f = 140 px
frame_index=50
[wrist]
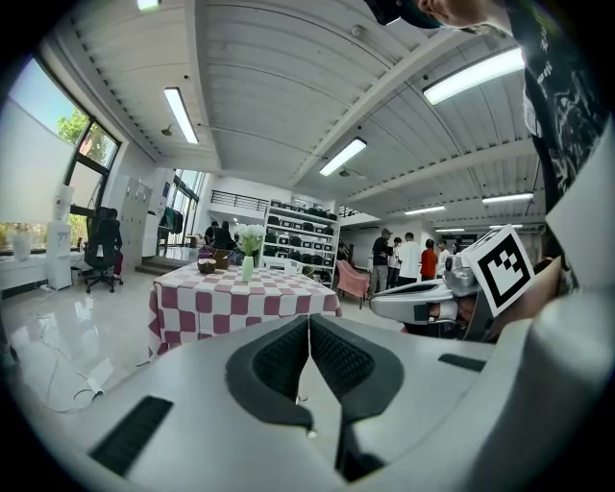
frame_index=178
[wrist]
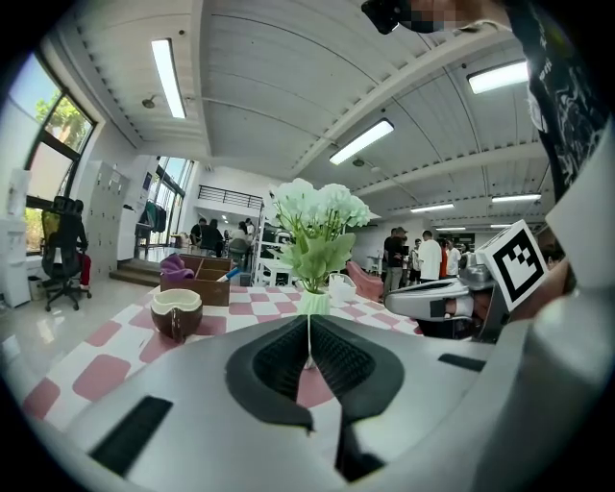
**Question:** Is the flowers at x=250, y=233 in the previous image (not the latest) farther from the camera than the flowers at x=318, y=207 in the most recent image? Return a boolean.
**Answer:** true

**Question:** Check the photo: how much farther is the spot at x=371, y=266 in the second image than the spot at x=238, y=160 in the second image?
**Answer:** approx. 2.54 m

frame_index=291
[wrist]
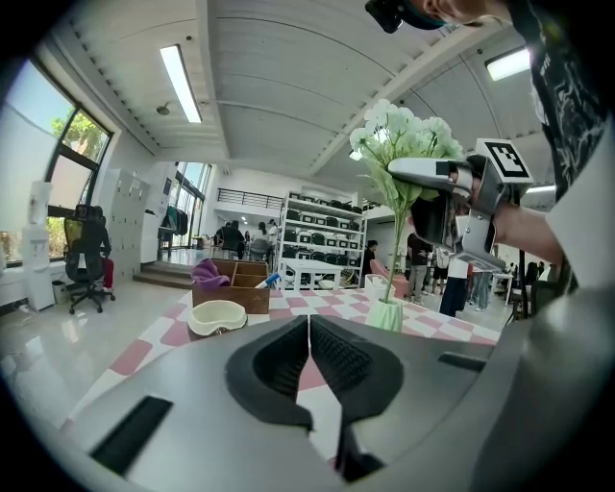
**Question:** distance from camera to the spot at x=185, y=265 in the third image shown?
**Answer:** approx. 2.56 m

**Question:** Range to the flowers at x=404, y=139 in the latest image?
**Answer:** approx. 0.16 m

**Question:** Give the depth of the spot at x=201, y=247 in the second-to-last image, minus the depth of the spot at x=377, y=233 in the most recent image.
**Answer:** -2.44 m

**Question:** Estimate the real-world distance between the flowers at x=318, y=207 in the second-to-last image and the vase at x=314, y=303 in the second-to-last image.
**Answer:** approx. 0.13 m

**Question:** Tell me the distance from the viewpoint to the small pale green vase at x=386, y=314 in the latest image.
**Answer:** approx. 0.16 m

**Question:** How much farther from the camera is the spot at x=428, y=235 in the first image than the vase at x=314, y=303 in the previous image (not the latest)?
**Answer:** 4.54 m

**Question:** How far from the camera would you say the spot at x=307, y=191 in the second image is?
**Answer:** approx. 0.18 m

